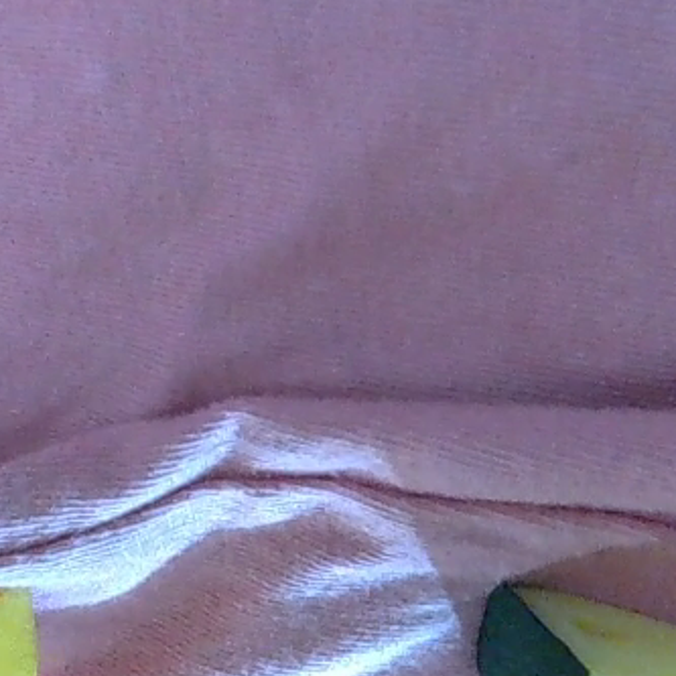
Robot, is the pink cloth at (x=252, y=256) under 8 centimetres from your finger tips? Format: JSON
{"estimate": true}

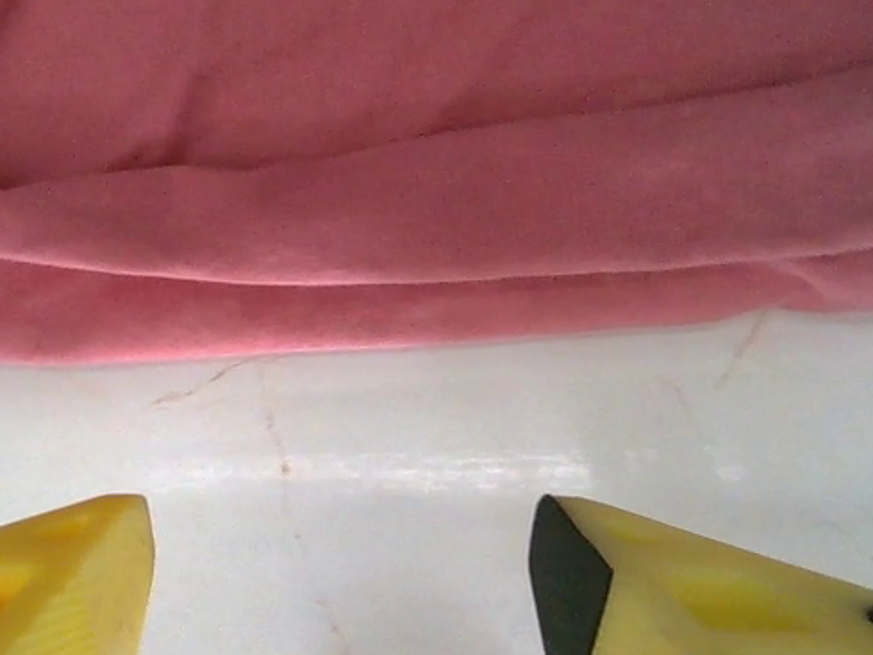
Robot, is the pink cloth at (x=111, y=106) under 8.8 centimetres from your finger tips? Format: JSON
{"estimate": false}

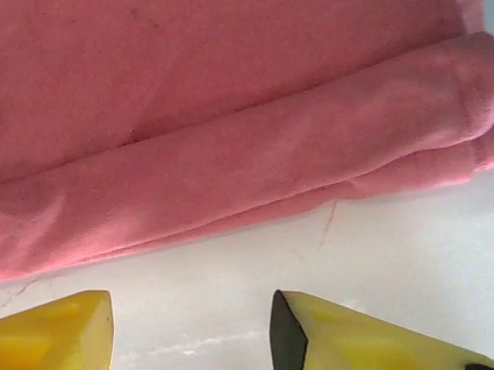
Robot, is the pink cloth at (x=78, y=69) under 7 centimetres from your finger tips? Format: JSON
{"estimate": false}

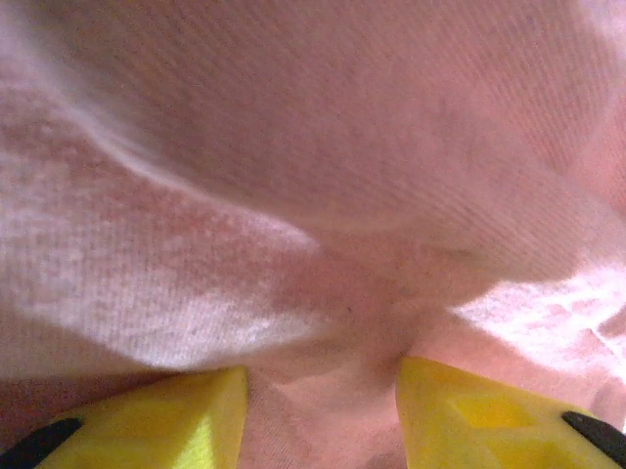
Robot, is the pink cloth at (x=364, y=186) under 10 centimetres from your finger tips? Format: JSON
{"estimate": true}

